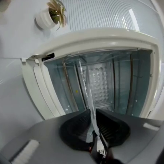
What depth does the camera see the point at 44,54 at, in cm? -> ~7.3 centimetres
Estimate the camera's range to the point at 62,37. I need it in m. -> ~0.061 metres
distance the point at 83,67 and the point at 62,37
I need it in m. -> ~0.250 metres
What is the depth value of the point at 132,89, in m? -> ~0.130 metres
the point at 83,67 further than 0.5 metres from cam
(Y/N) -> N
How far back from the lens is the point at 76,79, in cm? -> ~29.5 centimetres
